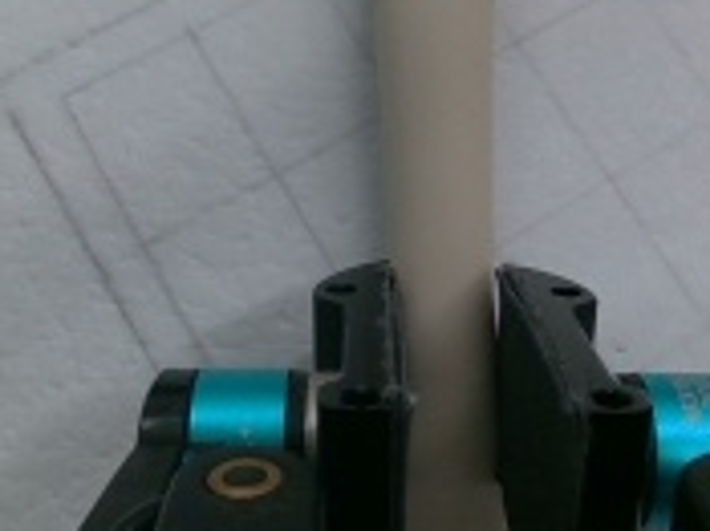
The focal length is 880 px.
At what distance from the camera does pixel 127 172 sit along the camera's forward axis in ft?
0.396

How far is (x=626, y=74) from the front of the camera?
0.128m

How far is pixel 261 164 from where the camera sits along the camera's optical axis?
0.122m

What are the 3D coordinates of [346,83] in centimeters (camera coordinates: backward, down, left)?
(-12.6, -2.6, 0.1)

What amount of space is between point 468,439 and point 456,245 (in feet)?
0.068

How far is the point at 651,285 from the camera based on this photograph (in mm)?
120

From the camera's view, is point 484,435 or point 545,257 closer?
point 484,435

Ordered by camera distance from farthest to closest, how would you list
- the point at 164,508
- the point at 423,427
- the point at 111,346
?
the point at 111,346
the point at 423,427
the point at 164,508

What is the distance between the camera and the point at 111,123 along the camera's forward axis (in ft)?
0.402

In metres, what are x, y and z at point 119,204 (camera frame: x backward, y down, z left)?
(-0.120, -0.008, 0.032)

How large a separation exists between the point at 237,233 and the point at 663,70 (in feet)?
0.215

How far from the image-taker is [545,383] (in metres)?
0.078

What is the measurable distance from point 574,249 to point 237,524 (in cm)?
7.2

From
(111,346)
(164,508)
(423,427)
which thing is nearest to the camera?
(164,508)

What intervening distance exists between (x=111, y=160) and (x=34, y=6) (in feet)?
0.086

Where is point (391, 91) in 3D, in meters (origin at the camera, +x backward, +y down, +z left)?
(-0.107, -0.021, -0.004)

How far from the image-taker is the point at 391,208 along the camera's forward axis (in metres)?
0.100

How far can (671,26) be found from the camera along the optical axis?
0.130 meters

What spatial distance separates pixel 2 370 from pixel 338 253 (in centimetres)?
4.6

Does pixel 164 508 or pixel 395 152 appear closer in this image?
pixel 164 508

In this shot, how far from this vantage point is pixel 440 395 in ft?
0.306

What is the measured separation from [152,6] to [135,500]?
0.262 feet

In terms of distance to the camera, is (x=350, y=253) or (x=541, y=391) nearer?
(x=541, y=391)
